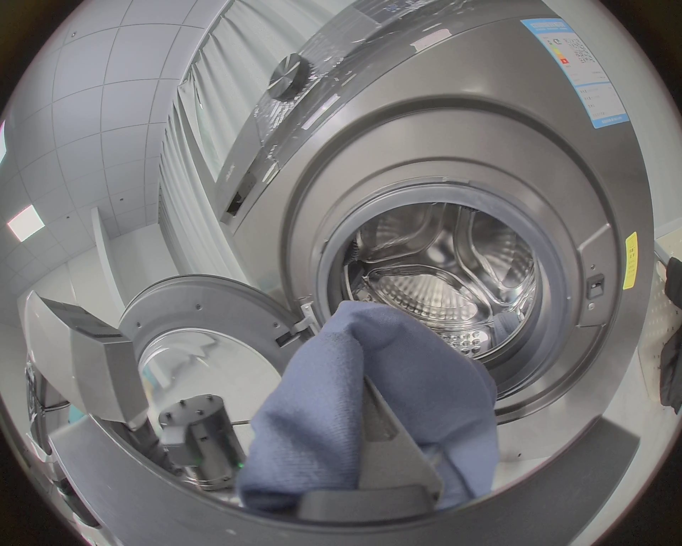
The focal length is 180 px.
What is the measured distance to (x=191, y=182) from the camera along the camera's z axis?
1188mm

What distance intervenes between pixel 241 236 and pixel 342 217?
0.235 meters

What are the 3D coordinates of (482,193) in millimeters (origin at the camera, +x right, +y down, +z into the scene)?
(118, -66, 124)

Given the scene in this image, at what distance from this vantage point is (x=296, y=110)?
0.530 feet

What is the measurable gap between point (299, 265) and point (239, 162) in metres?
0.193

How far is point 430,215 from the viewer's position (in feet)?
1.342

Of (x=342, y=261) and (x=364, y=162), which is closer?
(x=364, y=162)

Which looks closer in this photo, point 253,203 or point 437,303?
point 253,203

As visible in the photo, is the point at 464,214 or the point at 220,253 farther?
the point at 220,253

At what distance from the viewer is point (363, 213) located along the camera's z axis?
7.45 inches

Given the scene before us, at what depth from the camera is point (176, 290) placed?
0.767 feet

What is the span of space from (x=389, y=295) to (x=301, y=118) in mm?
508

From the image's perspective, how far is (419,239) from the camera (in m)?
0.449

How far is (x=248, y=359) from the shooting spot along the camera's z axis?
0.269 metres

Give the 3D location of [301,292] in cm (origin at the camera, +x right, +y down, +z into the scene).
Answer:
(-6.9, 3.4, 31.3)

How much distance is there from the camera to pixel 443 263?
1.441 ft

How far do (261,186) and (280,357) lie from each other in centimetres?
27.3
